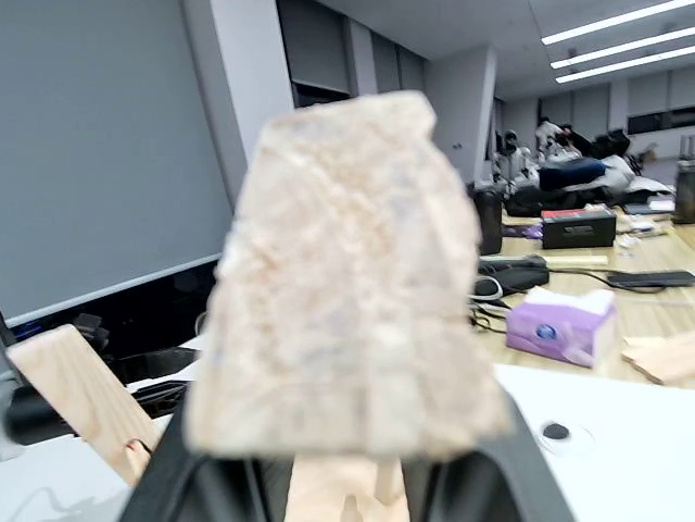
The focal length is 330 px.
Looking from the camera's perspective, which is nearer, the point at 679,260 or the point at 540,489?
the point at 540,489

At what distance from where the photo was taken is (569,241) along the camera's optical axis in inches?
39.90

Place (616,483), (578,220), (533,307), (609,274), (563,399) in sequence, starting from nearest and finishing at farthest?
(616,483) < (563,399) < (533,307) < (609,274) < (578,220)

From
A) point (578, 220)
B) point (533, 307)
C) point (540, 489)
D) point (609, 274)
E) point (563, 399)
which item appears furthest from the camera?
point (578, 220)

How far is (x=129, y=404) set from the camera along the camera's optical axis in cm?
22.5

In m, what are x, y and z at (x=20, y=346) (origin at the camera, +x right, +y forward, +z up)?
(-0.191, 0.189, -0.039)

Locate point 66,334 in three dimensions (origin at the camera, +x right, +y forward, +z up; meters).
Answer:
(-0.174, 0.203, -0.034)

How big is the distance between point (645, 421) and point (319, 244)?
472 mm

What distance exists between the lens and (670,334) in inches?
20.25

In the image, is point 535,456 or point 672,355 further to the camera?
point 672,355

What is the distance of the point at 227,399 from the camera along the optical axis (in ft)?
0.170

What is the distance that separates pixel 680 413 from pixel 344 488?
37.4 cm

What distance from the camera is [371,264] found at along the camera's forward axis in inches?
2.23

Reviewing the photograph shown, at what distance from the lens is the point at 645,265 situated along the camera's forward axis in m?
0.793

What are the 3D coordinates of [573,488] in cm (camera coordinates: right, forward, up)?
(20.8, 30.1, -19.1)

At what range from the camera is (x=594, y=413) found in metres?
0.378

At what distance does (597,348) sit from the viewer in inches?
18.41

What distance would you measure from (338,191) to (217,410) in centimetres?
4.3

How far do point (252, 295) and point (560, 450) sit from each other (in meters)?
0.408

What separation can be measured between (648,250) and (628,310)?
428 millimetres

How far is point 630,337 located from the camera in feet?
1.726

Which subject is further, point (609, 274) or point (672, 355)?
point (609, 274)
